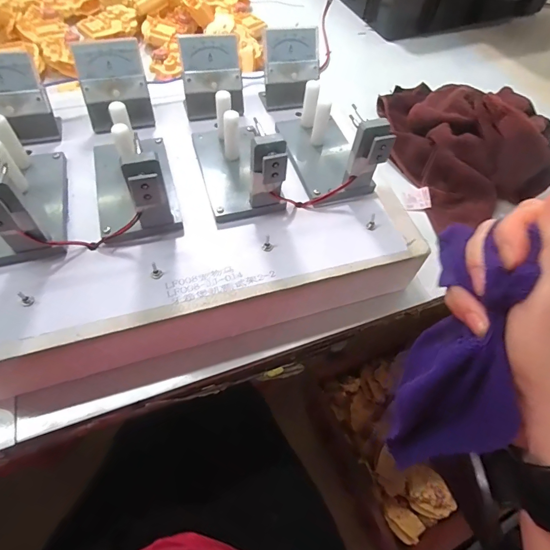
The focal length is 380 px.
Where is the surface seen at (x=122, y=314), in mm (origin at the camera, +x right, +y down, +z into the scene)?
(-117, 29, 292)

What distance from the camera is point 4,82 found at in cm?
34.2

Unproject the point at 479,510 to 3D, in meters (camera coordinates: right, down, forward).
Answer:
(0.132, 0.150, 0.251)

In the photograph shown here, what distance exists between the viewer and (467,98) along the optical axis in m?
0.483

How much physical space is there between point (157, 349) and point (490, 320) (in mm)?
257

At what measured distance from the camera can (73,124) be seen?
0.393m

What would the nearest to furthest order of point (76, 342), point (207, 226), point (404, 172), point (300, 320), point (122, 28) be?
1. point (76, 342)
2. point (207, 226)
3. point (300, 320)
4. point (404, 172)
5. point (122, 28)

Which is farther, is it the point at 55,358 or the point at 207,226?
the point at 207,226

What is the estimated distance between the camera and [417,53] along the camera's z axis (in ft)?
2.224

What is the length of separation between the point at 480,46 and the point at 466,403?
748 millimetres

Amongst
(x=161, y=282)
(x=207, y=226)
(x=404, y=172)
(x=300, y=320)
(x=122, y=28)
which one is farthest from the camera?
(x=122, y=28)

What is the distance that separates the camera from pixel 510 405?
219mm

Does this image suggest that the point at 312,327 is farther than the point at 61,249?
Yes

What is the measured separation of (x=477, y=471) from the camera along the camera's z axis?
0.253 metres

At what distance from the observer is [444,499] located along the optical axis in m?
0.824

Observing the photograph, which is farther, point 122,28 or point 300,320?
point 122,28

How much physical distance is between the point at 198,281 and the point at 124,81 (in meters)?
0.224

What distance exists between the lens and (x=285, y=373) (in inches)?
14.49

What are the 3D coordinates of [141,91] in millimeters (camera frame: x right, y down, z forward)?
(-138, -190, 379)

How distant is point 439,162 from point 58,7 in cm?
64.0

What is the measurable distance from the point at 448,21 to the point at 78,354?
0.840 metres

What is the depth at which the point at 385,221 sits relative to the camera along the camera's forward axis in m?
0.364

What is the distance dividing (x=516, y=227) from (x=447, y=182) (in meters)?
0.318
